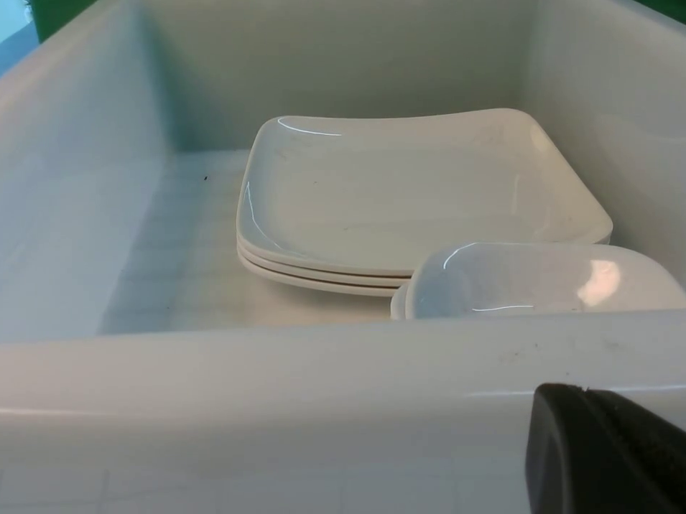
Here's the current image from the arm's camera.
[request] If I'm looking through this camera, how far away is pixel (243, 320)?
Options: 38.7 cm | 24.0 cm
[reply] 38.7 cm
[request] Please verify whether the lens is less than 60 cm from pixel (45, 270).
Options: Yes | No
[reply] Yes
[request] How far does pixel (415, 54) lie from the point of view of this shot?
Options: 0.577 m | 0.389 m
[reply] 0.577 m
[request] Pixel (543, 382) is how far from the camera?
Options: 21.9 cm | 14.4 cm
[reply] 14.4 cm
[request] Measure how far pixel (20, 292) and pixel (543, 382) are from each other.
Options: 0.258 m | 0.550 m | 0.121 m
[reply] 0.258 m
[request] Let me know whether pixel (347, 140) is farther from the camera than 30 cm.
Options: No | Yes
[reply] Yes
